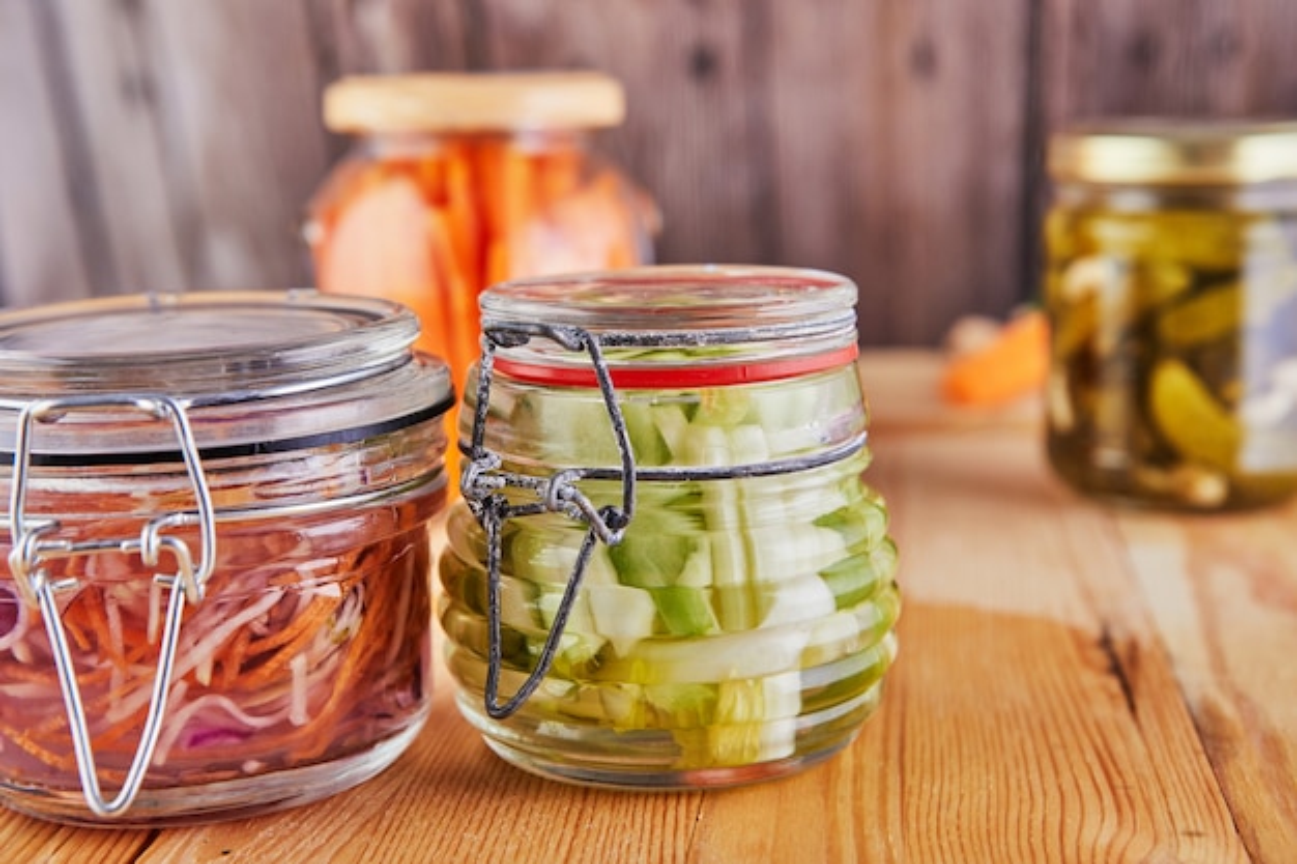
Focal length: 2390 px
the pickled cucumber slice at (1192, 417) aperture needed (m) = 0.019
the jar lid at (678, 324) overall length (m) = 0.079
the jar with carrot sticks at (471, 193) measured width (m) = 0.095
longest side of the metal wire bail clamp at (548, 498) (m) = 0.082
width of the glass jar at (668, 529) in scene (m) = 0.095
